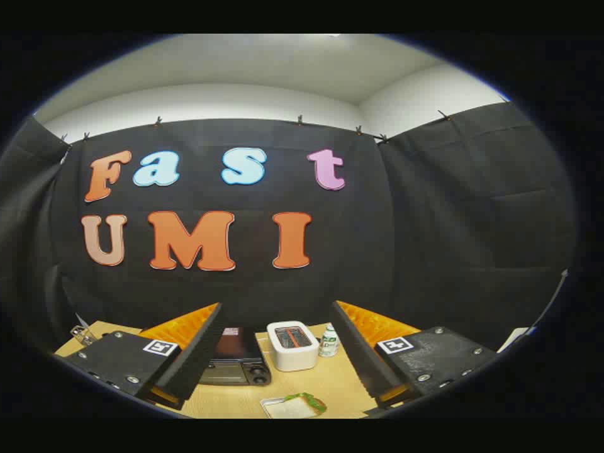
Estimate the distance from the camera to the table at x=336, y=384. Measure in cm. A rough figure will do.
38 centimeters
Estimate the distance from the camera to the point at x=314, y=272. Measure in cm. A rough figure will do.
81 centimeters
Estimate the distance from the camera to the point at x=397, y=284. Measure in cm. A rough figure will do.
92 centimeters
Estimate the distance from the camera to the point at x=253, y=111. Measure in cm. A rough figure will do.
145 centimeters
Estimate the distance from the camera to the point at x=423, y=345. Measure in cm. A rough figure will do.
7 centimeters
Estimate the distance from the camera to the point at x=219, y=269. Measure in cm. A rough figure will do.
70 centimeters
